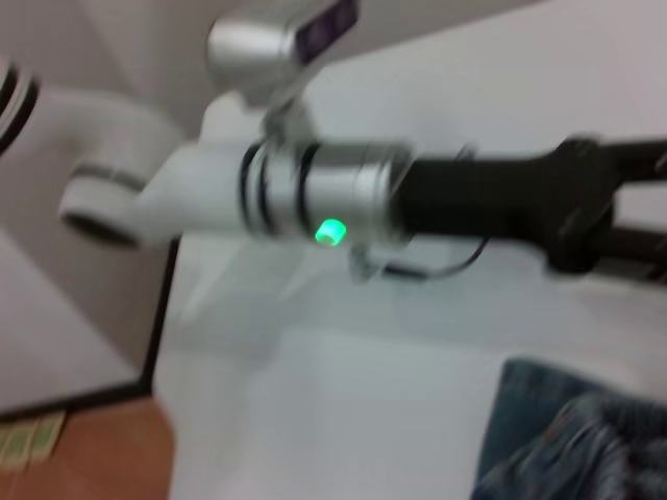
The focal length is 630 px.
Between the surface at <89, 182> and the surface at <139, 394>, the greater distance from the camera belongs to the surface at <139, 394>.
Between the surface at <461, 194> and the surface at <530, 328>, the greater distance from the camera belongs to the surface at <530, 328>.
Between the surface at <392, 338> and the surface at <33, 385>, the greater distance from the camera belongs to the surface at <33, 385>.
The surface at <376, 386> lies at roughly 0.37 m from the camera.
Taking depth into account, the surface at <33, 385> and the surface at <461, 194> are 1.27 m apart.
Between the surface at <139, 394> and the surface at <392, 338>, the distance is 1.07 m.
